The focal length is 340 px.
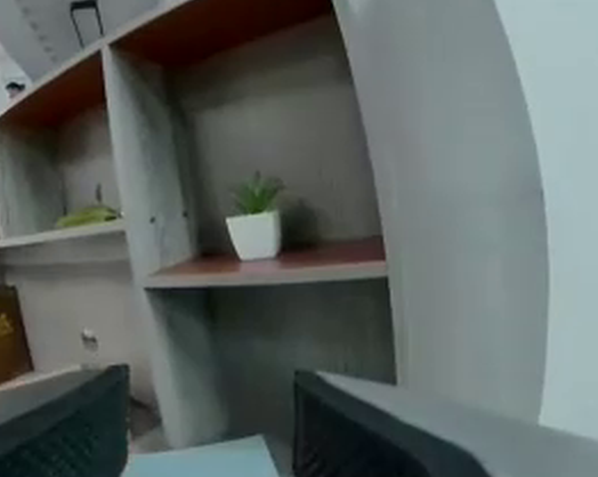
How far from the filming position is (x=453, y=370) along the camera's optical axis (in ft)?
1.241

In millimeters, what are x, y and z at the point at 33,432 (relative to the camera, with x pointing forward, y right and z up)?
(57, -55, -45)

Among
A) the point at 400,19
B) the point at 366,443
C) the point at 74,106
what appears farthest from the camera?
the point at 74,106

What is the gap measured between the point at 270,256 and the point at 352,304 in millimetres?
126

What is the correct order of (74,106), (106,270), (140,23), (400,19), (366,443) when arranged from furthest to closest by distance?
(106,270) → (74,106) → (400,19) → (140,23) → (366,443)

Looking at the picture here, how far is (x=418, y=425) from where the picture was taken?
0.261ft

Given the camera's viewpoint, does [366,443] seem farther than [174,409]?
No

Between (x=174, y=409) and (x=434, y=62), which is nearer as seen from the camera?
(x=434, y=62)

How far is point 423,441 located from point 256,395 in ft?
1.469

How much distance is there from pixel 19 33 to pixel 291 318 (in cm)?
313.4

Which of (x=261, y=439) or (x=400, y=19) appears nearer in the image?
(x=400, y=19)

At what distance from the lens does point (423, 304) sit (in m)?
0.399

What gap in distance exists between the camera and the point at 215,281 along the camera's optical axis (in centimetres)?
31.2

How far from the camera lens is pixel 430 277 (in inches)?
15.24

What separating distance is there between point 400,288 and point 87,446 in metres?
0.227

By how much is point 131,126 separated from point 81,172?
0.865 feet

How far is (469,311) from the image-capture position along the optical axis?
35.2 centimetres

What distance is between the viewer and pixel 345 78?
0.375 meters

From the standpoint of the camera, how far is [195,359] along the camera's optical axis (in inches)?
16.41

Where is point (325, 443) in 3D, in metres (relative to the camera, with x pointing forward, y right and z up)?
(0.100, 0.010, -0.062)

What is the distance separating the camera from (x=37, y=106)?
0.399 m

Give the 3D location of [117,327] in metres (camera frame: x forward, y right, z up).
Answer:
(0.541, -0.309, -0.164)

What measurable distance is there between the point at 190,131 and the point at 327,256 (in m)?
0.264
